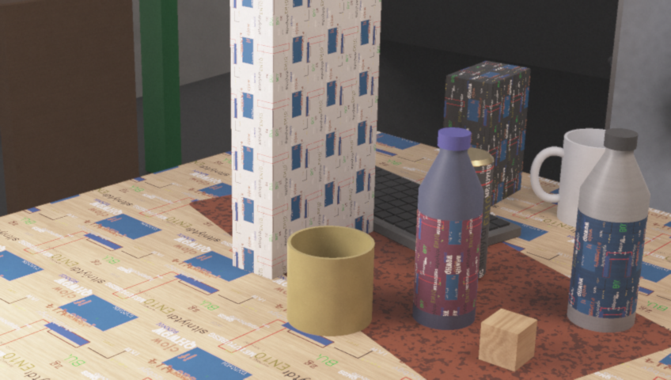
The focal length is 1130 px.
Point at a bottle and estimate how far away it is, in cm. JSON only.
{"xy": [609, 238], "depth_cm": 104.4}
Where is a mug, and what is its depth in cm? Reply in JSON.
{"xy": [330, 282], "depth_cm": 103.7}
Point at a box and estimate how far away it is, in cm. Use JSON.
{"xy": [492, 117], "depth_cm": 133.8}
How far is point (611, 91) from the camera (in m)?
2.44
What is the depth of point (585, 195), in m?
1.05
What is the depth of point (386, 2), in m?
5.36
